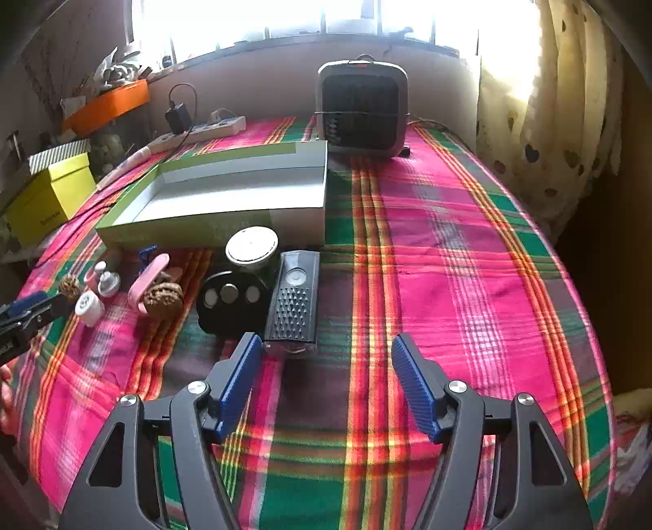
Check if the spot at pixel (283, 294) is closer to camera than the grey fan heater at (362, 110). yes
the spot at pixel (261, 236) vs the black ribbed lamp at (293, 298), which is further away spot at pixel (261, 236)
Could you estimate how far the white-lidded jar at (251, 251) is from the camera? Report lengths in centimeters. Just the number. 14.7
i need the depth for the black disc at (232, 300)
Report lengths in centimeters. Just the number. 13.5
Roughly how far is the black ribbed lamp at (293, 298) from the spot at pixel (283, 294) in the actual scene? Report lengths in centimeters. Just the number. 0.7
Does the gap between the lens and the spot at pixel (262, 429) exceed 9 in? no
